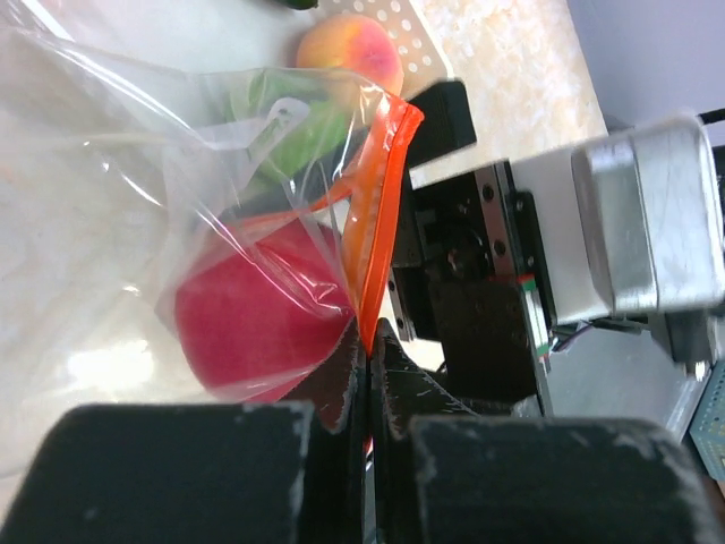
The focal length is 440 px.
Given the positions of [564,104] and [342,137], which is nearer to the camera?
[342,137]

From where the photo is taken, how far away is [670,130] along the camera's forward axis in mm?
94

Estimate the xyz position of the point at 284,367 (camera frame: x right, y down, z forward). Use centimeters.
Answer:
(-2.9, 3.3, 15.2)

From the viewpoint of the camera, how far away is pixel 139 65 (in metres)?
0.288

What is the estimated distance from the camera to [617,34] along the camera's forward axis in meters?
0.602

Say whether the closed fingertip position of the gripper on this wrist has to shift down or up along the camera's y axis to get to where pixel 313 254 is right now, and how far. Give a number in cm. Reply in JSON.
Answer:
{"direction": "up", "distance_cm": 2.6}

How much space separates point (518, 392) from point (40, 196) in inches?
11.32

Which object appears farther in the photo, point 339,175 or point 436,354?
point 436,354

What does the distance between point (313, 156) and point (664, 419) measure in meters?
0.908

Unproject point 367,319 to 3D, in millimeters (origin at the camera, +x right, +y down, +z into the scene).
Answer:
(0, 14, 132)

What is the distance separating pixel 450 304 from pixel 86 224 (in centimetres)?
23.8

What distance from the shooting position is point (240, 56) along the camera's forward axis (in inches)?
12.79

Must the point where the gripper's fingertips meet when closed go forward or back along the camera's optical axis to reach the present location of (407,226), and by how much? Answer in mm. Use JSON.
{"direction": "forward", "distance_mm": 44}

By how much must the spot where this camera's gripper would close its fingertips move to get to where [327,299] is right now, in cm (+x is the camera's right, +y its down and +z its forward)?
(-1.5, -1.0, 0.2)

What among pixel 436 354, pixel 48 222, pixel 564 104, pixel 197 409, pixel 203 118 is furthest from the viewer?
pixel 564 104

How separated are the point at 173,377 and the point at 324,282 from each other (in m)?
0.217

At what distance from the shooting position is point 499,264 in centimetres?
16.0

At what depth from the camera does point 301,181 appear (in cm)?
16.8

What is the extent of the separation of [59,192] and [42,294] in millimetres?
63

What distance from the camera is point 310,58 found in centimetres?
31.5

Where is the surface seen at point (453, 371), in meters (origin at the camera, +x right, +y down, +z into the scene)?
(0.036, 0.042, 0.189)

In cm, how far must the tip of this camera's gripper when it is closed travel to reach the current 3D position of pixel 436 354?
31.6

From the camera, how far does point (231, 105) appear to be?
32.0 centimetres

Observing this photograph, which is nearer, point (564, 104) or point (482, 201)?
point (482, 201)

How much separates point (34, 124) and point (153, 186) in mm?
72

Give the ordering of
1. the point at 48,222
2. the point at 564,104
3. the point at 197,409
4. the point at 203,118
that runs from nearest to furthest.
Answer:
1. the point at 197,409
2. the point at 48,222
3. the point at 203,118
4. the point at 564,104

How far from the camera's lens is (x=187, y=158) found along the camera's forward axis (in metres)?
0.307
